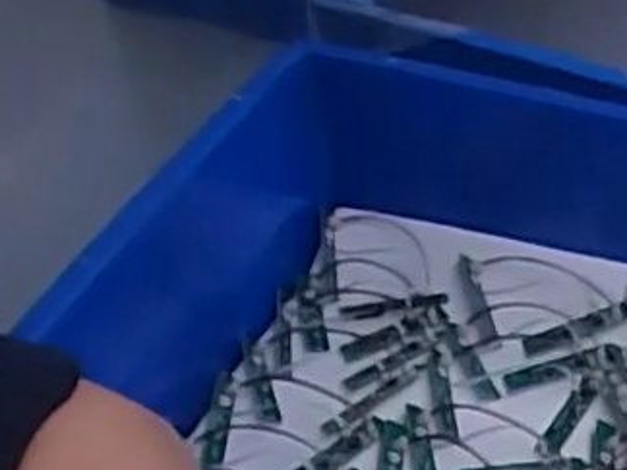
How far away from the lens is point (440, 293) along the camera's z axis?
2.785 feet

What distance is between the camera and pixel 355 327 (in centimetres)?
85.6

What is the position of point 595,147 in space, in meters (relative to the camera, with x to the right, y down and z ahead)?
(0.205, -0.066, 0.801)

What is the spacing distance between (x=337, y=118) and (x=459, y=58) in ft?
0.34

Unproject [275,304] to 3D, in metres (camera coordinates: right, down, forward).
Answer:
(-0.026, 0.055, 0.899)

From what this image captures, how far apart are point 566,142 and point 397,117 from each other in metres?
0.13

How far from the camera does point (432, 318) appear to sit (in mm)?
844

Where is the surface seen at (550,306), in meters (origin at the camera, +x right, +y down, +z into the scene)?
(0.176, 0.053, 0.817)

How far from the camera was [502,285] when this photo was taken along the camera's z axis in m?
0.84

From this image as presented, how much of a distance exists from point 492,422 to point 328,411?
117mm

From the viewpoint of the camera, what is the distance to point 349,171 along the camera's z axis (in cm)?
92.5

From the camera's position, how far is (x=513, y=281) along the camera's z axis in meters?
0.84

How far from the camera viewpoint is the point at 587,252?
85.7cm

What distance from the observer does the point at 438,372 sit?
0.80 metres

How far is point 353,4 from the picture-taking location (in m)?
0.90
